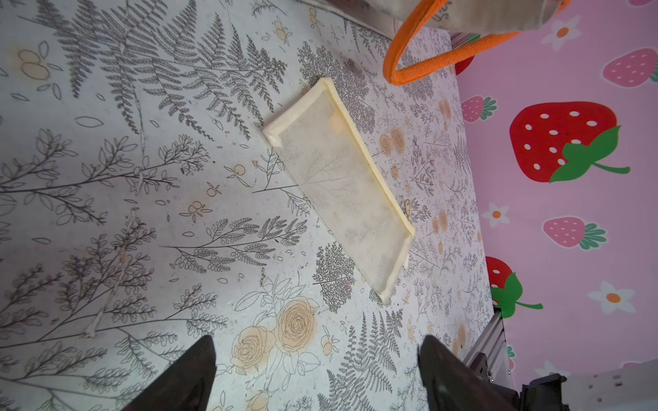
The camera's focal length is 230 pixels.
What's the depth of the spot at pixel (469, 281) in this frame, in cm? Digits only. 47.9
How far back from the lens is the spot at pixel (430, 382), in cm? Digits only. 8.4
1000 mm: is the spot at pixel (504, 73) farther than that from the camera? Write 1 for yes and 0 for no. 0
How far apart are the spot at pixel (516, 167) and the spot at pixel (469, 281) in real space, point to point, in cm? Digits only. 31.1
